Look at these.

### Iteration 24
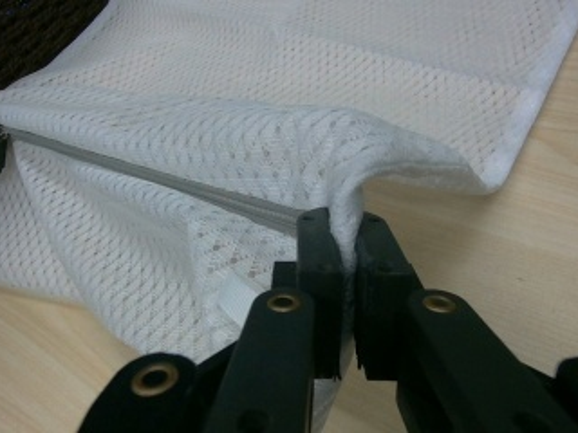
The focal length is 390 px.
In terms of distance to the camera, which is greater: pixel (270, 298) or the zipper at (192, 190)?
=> The zipper at (192, 190).
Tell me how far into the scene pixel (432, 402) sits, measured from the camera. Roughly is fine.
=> 0.06 meters.

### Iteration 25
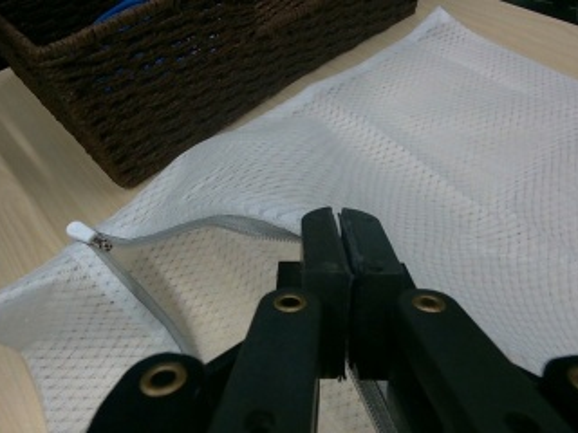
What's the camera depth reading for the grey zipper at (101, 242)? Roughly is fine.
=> 0.23 meters.

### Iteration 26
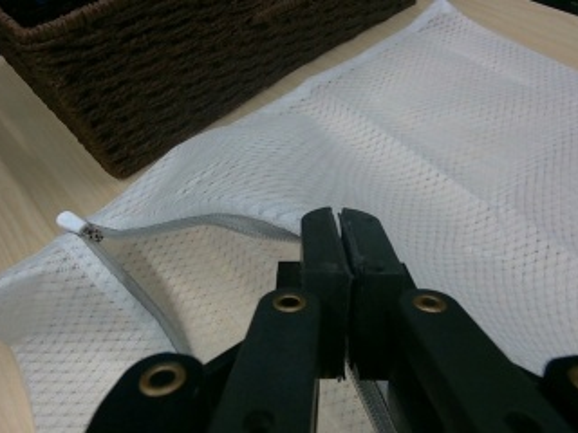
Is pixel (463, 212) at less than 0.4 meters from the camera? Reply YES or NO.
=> YES.
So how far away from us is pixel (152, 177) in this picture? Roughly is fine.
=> 0.27 meters.
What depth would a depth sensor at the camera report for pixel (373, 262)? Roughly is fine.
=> 0.08 meters.

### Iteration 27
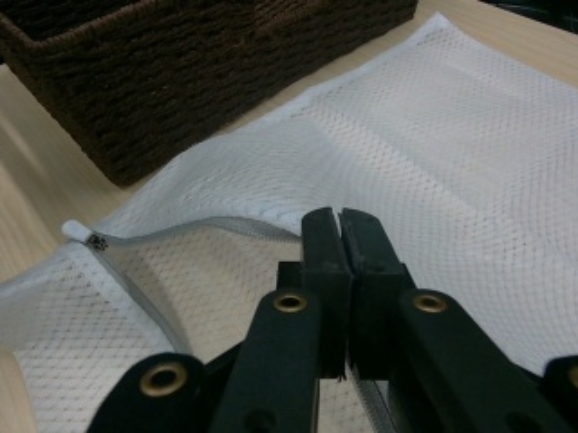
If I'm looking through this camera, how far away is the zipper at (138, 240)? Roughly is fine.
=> 0.27 meters.
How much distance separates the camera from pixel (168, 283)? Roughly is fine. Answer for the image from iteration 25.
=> 0.26 meters.
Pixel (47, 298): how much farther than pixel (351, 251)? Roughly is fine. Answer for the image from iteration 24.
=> 0.14 meters.

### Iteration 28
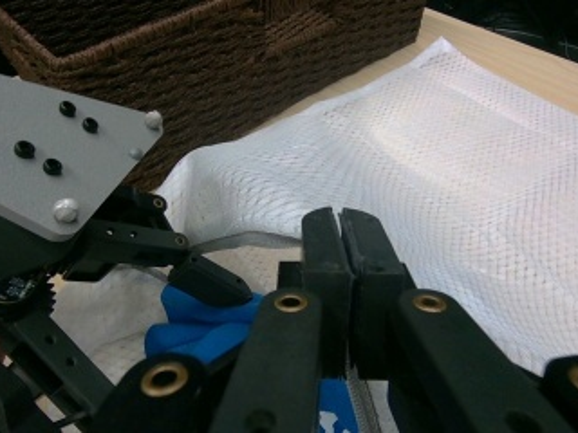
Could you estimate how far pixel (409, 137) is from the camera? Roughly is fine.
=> 0.35 meters.
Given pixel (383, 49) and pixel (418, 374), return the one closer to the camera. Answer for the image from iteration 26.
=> Pixel (418, 374).

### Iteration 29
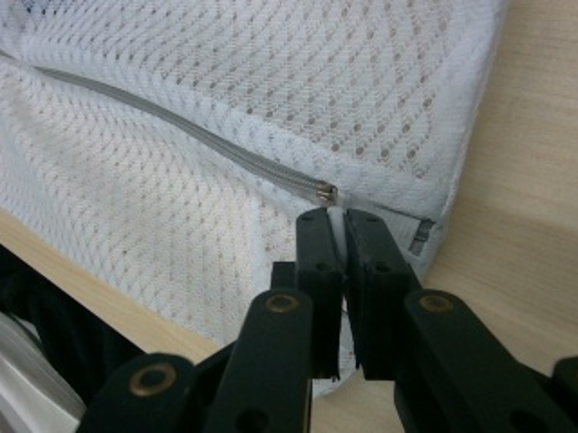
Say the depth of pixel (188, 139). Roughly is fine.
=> 0.16 meters.
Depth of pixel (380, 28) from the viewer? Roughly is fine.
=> 0.12 meters.
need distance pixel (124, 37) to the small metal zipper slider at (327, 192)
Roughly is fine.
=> 0.13 meters.
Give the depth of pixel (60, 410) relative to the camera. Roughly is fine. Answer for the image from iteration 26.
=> 0.21 meters.
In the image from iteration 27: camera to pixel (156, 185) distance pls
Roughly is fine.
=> 0.28 meters.
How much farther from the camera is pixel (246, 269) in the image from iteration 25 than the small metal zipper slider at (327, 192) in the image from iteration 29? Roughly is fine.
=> 0.14 meters.
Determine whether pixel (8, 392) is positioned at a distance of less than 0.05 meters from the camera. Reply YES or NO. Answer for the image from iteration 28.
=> NO.
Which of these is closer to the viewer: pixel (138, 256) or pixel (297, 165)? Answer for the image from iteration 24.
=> Pixel (297, 165).
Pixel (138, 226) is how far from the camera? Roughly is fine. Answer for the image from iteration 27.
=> 0.27 meters.
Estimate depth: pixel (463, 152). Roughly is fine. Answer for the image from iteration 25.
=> 0.31 meters.
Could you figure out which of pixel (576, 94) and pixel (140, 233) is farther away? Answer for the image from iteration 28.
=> Pixel (576, 94).
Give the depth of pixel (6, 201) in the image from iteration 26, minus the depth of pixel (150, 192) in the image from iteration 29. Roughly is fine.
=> 0.14 meters.
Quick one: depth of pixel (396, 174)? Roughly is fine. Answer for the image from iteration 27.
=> 0.30 meters.
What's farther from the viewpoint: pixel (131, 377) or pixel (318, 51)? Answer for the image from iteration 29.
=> Pixel (318, 51).
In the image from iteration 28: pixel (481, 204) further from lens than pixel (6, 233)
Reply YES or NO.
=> YES.
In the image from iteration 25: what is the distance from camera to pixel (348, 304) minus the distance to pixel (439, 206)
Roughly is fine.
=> -0.20 meters.
